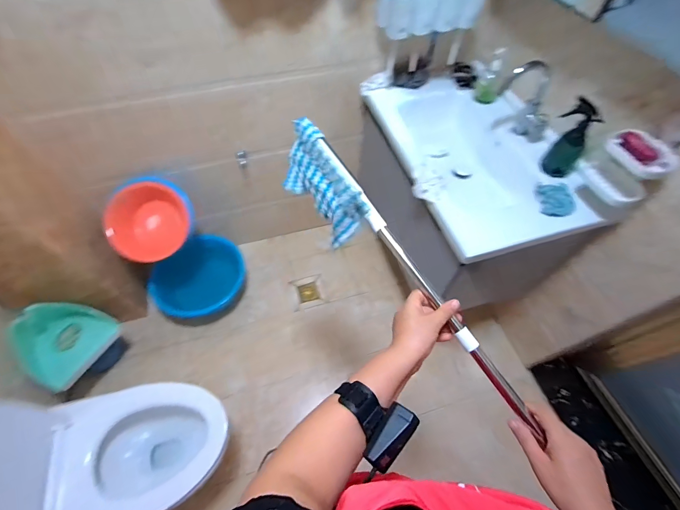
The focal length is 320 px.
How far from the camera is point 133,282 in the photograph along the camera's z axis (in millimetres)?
1256

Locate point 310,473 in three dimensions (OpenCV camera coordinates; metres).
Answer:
(-0.031, 0.226, 0.324)

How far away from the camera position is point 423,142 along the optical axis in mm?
1105

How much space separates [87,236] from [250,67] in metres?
0.77

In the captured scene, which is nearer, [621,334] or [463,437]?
[621,334]

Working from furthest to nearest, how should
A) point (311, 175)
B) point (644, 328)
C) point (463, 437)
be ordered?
point (463, 437) → point (644, 328) → point (311, 175)

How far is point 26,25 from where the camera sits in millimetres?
759

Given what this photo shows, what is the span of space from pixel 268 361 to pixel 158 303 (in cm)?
50.6

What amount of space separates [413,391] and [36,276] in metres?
1.31

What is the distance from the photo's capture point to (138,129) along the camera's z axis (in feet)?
3.52

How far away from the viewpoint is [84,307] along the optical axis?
1114 millimetres

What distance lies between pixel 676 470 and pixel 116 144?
1.98m

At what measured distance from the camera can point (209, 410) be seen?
0.89m

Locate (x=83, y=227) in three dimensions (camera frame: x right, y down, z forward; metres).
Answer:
(-0.841, -0.089, 1.035)

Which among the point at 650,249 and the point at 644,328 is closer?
the point at 650,249

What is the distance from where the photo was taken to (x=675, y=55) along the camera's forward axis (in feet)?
2.02

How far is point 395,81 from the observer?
1.07 meters

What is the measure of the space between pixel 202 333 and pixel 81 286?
45.8 cm

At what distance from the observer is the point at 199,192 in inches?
51.38

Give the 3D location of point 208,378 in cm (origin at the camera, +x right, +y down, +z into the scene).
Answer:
(-50.2, 47.5, 120.3)

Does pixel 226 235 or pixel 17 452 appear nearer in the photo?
pixel 17 452

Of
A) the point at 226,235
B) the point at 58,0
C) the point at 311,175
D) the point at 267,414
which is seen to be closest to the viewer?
the point at 311,175

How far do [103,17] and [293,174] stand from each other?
73.6 centimetres
